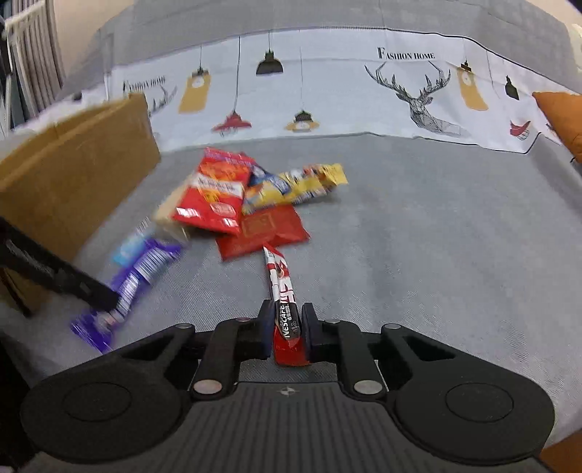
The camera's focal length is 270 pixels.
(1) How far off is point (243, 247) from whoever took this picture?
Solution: 22.2 centimeters
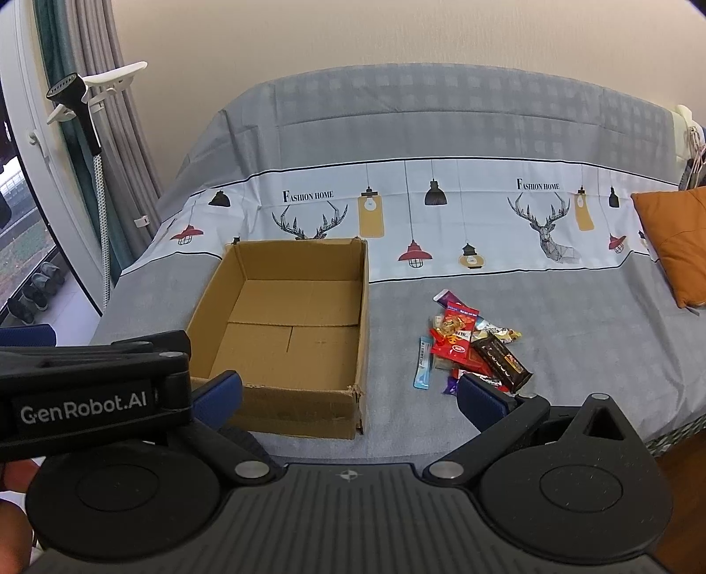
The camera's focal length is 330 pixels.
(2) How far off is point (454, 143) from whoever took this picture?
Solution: 74.4 centimeters
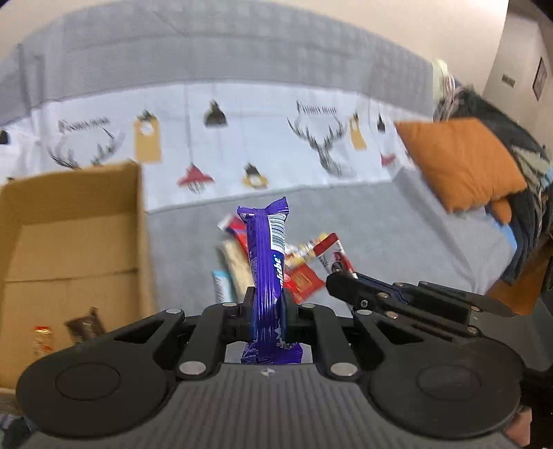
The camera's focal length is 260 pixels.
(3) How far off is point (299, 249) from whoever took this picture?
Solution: 46.9 centimeters
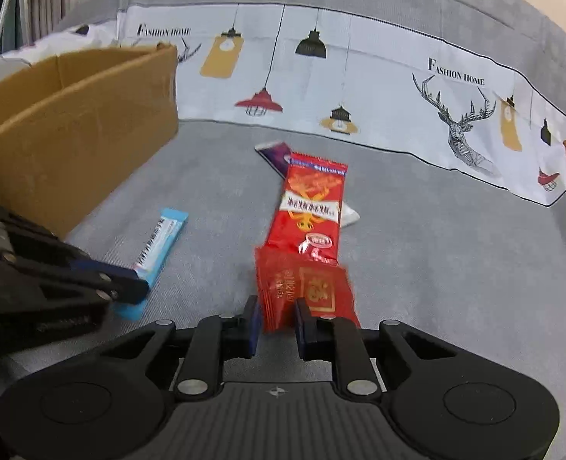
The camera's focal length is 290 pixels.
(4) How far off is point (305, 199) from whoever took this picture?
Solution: 26.7 centimeters
